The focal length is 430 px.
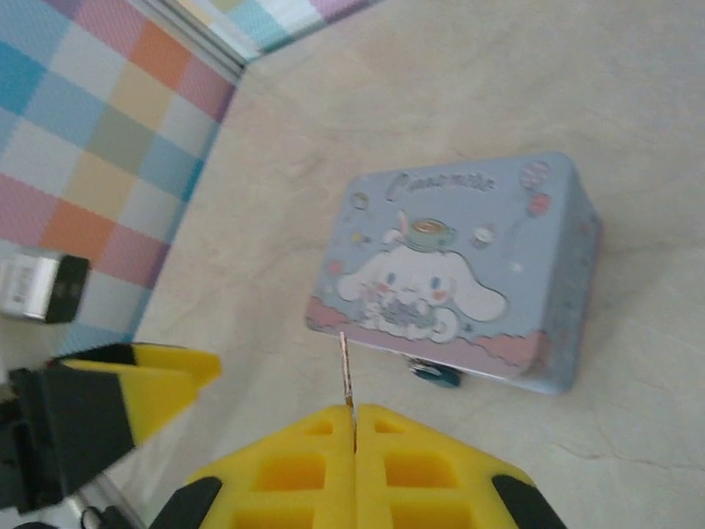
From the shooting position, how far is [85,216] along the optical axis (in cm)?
69.7

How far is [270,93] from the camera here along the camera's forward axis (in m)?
0.688

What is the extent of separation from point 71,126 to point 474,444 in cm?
73.2

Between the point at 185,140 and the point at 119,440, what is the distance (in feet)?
2.344

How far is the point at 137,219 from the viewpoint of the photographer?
0.756 meters

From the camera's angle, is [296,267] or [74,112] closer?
[296,267]

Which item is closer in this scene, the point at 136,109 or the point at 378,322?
the point at 378,322

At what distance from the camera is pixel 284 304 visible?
0.470m

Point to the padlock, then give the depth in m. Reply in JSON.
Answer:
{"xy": [438, 375], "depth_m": 0.292}

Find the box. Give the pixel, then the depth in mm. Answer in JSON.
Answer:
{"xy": [463, 265], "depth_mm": 254}

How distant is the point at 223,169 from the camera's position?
2.301 feet

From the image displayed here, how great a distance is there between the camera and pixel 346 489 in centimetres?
6.1

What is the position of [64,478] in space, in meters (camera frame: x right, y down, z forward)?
(-0.126, 0.095, 0.191)

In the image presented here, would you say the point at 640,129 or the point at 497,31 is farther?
the point at 497,31

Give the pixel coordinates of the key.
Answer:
(346, 369)

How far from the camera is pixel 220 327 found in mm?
536

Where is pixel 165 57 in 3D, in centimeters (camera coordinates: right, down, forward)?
(-32.6, -37.4, 77.2)

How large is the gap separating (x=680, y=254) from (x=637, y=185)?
0.176 ft

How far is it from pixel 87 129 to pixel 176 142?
0.483 feet

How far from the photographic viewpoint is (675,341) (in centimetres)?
23.6
